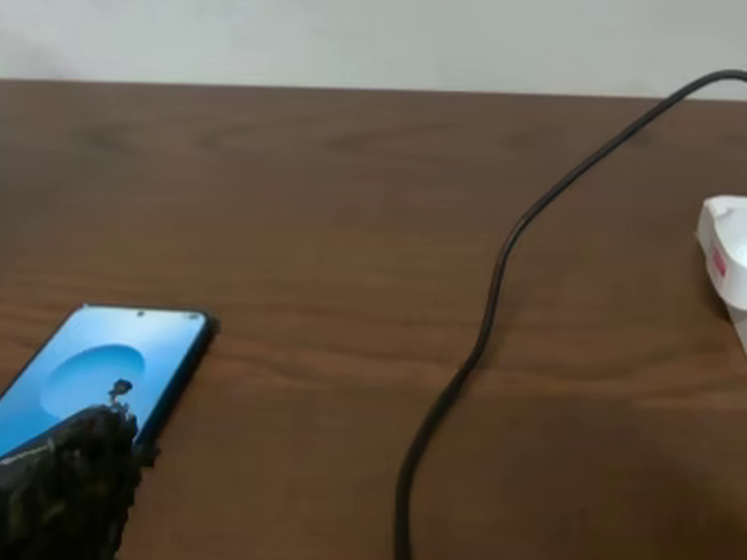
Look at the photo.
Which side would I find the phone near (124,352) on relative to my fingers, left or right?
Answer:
Going by the photo, left.
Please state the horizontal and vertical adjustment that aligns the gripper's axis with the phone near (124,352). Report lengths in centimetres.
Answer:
It's 15.7 centimetres left and 12.9 centimetres down in the gripper's frame.
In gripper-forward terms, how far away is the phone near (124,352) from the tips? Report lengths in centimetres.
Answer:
19.6 centimetres forward.
